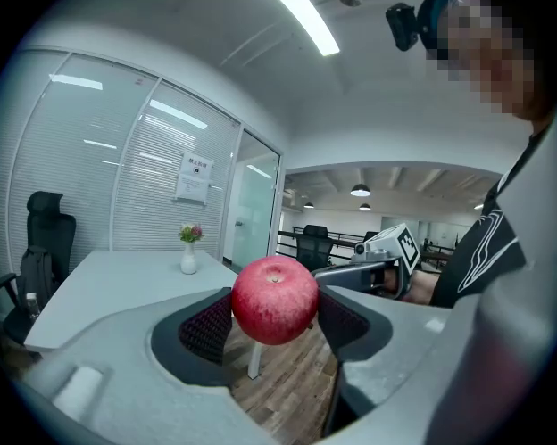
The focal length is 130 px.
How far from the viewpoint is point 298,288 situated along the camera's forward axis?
81 millimetres

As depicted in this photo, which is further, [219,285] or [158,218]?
[158,218]

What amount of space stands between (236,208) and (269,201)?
562 mm

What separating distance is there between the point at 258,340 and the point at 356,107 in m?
2.869

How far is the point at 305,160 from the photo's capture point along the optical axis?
7.126 feet

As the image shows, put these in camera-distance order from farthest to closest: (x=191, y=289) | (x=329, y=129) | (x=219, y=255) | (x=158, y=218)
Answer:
(x=329, y=129), (x=219, y=255), (x=158, y=218), (x=191, y=289)

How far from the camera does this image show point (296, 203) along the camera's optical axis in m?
5.524

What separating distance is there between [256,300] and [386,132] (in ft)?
8.096

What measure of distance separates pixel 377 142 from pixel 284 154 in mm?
1529

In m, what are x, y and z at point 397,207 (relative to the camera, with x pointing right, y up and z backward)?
(4.345, 0.556, -3.952)

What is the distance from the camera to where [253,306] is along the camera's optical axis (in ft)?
0.241

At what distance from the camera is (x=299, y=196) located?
5.604m

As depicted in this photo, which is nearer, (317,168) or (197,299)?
(197,299)

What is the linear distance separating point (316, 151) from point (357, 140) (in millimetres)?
678

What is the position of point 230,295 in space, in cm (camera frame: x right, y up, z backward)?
(-3.3, -5.1, -8.4)

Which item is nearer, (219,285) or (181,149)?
(219,285)

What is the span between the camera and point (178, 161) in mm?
1063

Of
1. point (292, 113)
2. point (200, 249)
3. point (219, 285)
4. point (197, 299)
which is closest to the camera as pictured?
point (197, 299)

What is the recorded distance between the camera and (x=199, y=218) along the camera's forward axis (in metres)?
1.309

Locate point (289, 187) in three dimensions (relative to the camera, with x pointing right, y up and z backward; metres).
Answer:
(0.443, 1.391, -5.256)

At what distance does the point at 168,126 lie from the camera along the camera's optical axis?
90.1 centimetres

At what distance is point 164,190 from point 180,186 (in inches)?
6.20

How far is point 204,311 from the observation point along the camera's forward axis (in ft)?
0.185
